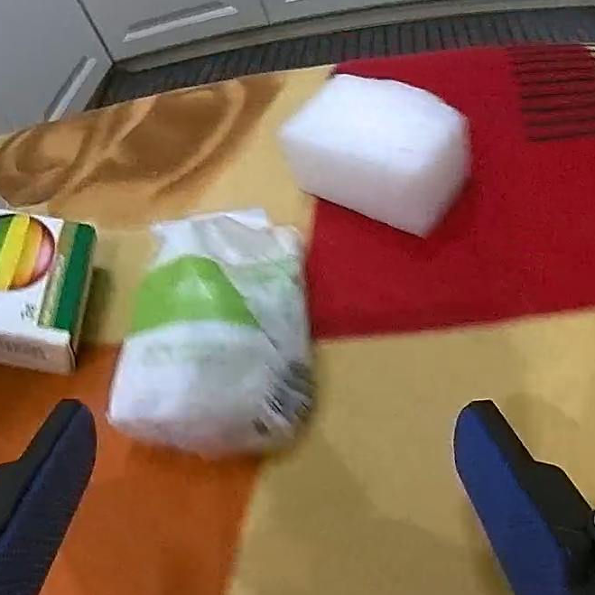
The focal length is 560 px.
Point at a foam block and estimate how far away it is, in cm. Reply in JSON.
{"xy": [369, 146], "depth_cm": 17.5}
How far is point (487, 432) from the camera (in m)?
0.10
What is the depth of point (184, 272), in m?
0.17
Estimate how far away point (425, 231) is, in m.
0.18
